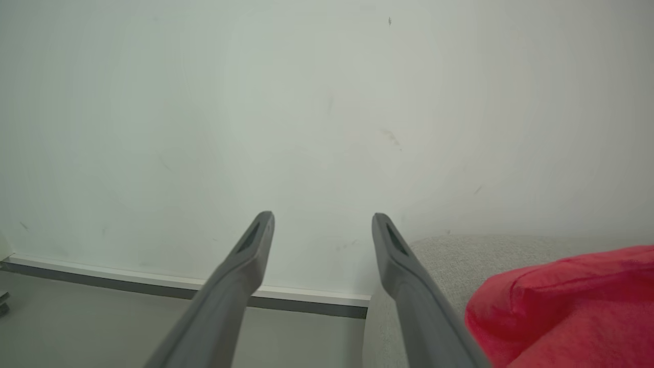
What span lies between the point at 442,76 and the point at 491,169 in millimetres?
176

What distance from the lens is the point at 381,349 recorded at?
0.874 feet

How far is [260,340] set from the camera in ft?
1.817

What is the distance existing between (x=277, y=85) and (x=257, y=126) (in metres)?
0.076

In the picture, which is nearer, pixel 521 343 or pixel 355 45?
pixel 521 343

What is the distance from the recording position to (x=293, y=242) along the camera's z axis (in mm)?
532

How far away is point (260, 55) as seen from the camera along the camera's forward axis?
1.242 feet

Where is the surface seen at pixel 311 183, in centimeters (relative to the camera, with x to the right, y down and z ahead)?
(-2.4, -3.9, 46.5)

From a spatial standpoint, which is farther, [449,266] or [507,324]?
[449,266]

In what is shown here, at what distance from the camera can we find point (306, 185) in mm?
467

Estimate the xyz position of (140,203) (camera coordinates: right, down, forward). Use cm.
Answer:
(-39.8, -0.2, 53.2)

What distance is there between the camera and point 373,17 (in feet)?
1.112

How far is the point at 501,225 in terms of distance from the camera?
0.454 metres

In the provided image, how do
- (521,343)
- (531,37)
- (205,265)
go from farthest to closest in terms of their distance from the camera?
(205,265), (531,37), (521,343)

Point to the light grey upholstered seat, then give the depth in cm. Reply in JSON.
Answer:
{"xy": [439, 255], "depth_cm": 29.2}

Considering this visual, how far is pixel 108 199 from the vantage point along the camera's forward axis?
53.7 cm

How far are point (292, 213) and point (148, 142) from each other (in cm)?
30.1

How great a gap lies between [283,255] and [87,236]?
0.500 m
